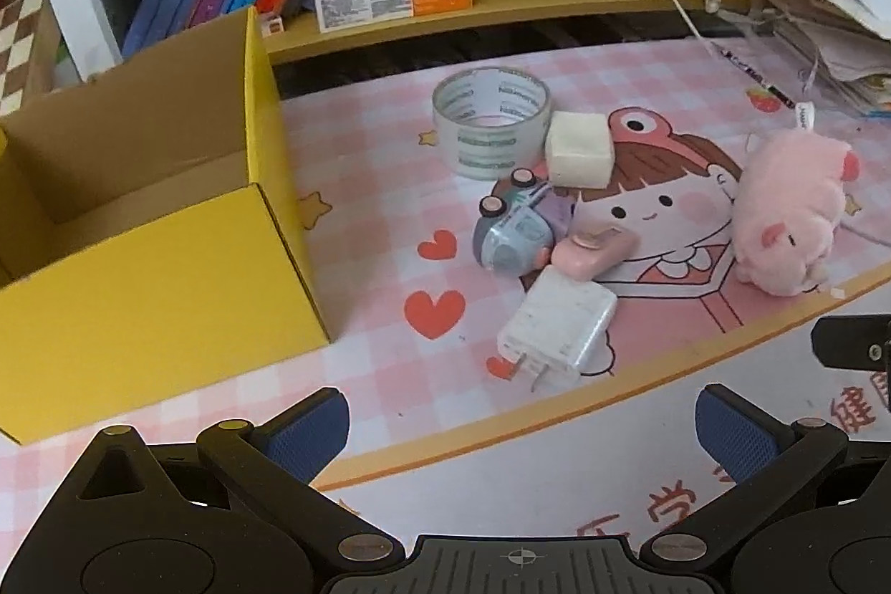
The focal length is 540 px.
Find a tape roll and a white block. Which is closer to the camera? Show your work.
Tape roll: at (496, 95), depth ≈ 40.2 cm
White block: at (580, 147), depth ≈ 35.0 cm
Comparison: 35.0 < 40.2
Closer to the camera: white block
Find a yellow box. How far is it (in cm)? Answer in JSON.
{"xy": [130, 260], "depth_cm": 18.0}
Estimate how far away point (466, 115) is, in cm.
40.8
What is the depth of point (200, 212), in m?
0.183
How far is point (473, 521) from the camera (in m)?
0.223
